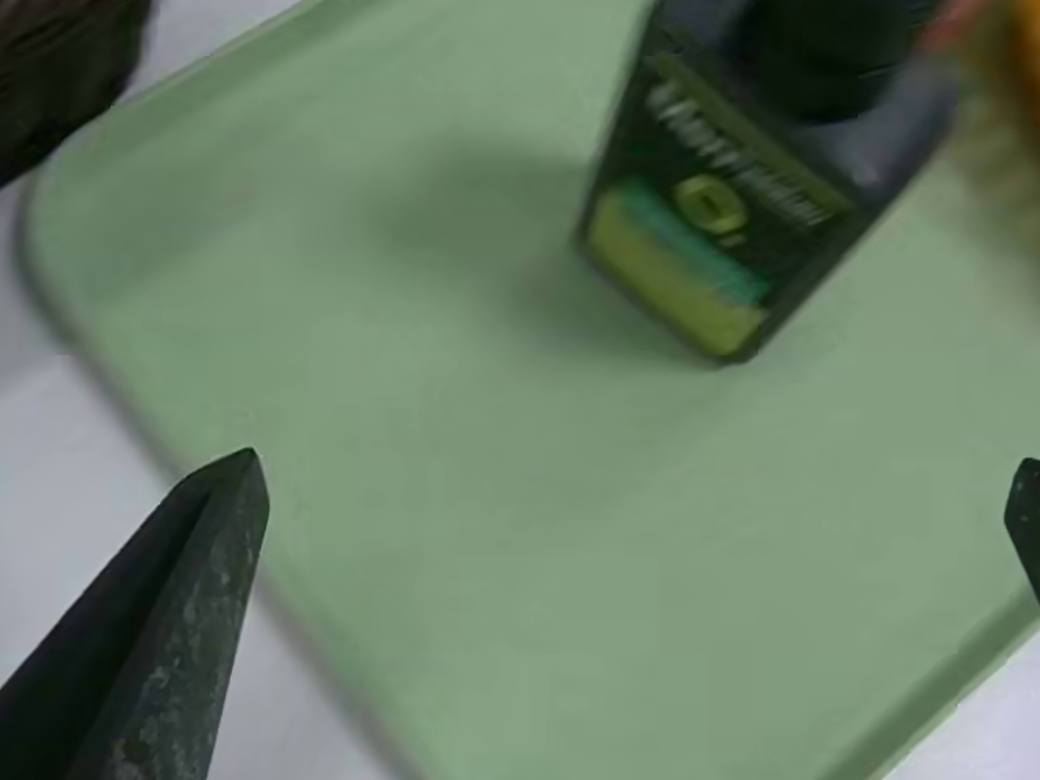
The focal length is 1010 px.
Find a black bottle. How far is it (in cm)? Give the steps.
Location: (783, 117)
Edges: (653, 10), (891, 203)
Size in the image = sqrt((891 - 653)^2 + (203 - 10)^2) = 306 px
Real size: about 6.1 cm
Distance from the camera = focal length * real size / size in the image = 1010 * 6.1 / 306 = 20.1 cm
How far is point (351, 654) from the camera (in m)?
0.261
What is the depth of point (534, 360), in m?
0.285
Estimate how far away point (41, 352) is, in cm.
26.8
